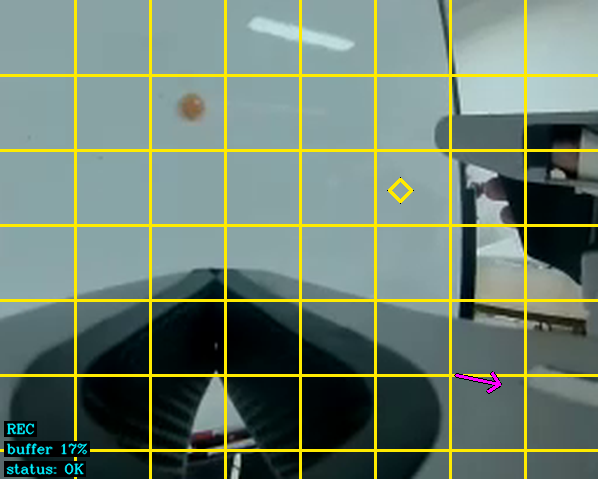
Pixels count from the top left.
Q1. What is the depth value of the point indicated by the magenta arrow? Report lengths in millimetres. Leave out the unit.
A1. 71

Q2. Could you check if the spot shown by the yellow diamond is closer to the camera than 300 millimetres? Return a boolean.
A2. false

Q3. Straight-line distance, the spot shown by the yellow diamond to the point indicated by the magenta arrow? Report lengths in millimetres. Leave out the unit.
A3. 568

